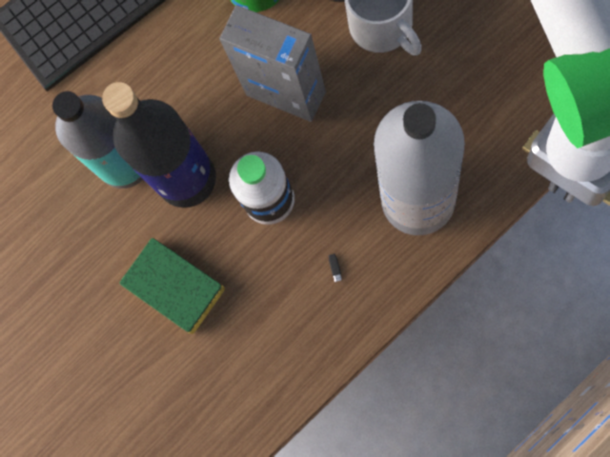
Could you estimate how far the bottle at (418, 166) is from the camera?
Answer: 1.0 meters
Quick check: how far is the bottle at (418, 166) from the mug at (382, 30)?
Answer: 0.3 meters
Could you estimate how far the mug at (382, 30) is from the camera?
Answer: 1.2 meters
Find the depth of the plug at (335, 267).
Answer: 1.2 meters
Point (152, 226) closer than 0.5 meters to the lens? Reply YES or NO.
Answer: NO
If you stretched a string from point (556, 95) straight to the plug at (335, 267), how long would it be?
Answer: 0.5 meters
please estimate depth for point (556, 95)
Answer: 0.8 meters
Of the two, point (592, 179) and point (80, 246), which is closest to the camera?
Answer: point (592, 179)
